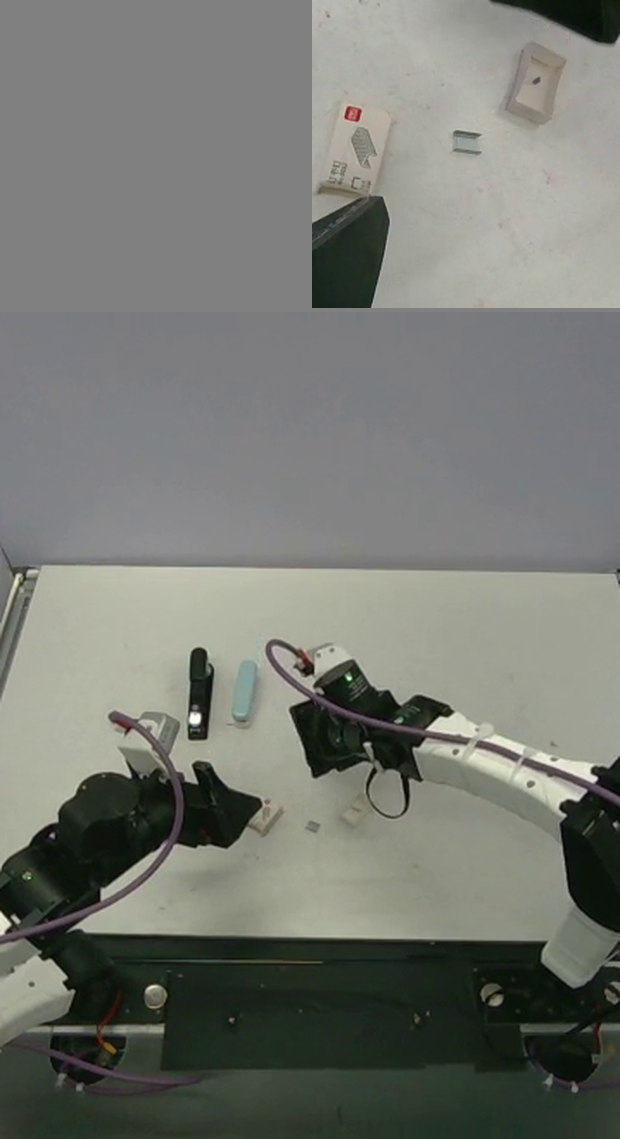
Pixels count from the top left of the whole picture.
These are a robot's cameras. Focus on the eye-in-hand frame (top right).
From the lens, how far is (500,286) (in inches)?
13.89

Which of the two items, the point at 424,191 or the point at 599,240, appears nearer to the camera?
the point at 424,191

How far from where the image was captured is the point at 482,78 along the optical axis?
384mm

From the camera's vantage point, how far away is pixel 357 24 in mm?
358

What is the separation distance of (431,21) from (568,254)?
0.602 feet

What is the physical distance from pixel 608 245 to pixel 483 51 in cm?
16.4

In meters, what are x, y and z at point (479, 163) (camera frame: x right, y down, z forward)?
(0.010, 0.006, 0.368)

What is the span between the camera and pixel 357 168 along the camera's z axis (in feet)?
1.04

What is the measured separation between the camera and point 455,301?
1.113 feet

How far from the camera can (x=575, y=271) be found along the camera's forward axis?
37.7 cm

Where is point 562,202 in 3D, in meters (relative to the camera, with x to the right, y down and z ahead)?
(0.068, 0.034, 0.386)

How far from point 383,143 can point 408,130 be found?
31 millimetres

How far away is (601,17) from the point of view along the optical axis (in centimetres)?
23.8

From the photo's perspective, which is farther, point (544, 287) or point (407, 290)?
point (544, 287)

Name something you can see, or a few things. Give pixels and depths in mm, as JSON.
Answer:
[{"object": "labelled box", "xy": [356, 149], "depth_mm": 320}]

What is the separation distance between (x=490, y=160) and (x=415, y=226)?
0.07 m

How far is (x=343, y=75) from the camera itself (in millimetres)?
346

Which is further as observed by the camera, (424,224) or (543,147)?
(543,147)
